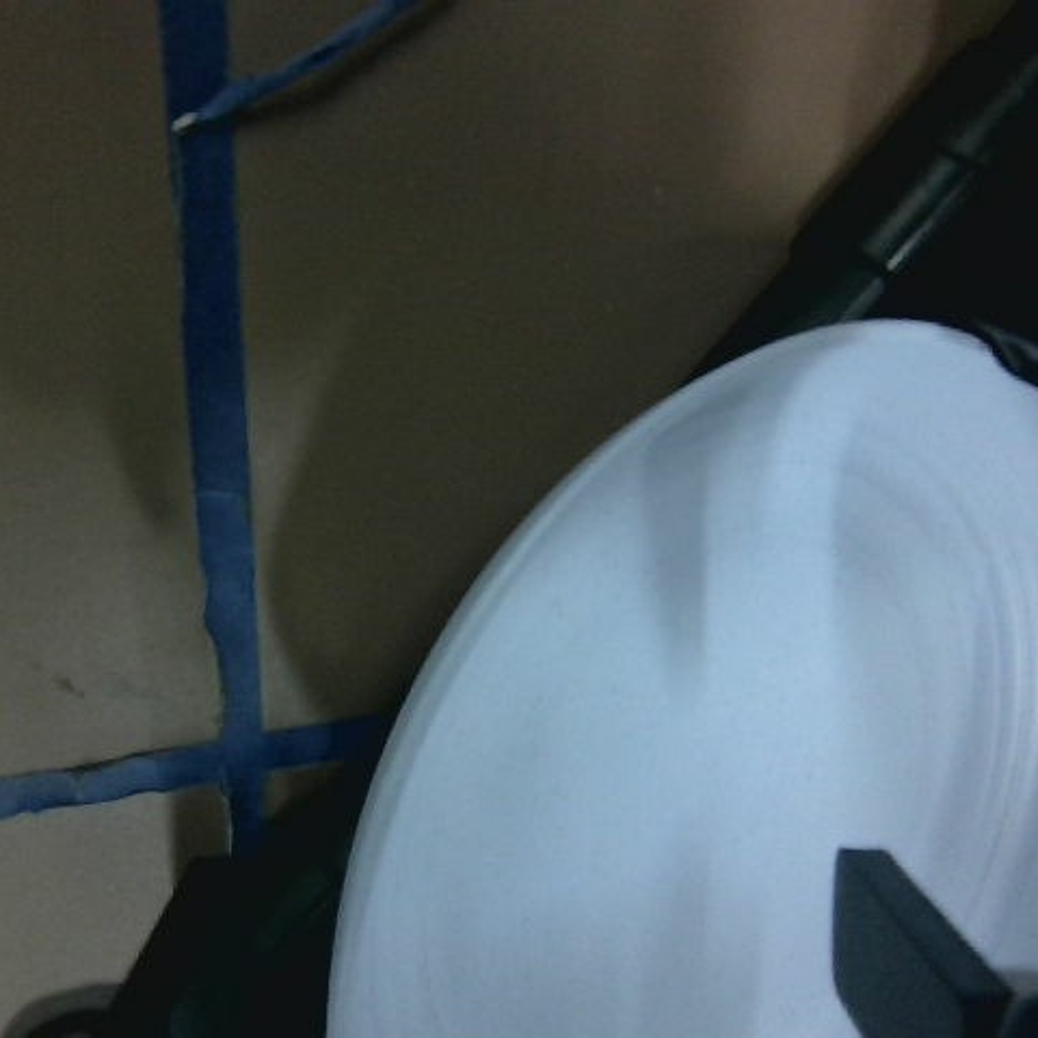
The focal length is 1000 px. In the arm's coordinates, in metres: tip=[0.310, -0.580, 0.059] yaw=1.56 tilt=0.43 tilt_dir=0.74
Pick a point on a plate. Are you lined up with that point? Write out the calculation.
Plate: at (820, 615)
Going straight down, the gripper lands at: (428, 685)
Error right in the image: about 0.082 m
Error up in the image: about 0.012 m
Image right, in the arm's axes = (cos(yaw), sin(yaw)) = (cos(1.56), sin(1.56)) = (0.011, 1.000)
Image up, in the arm's axes = (-sin(yaw), cos(yaw)) = (-1.000, 0.011)
Move = error right * image right + error up * image up = 0.082 * (0.011, 1.000) + 0.012 * (-1.000, 0.011) = (-0.011, 0.082) m
Target = tip + move = (0.310, -0.580) + (-0.011, 0.082) = (0.299, -0.498) m
Distance to move = sqrt((-0.011)^2 + 0.082^2) = 0.083 m
Lined up (within 0.02 m)? 0.083 >= 0.02, so no
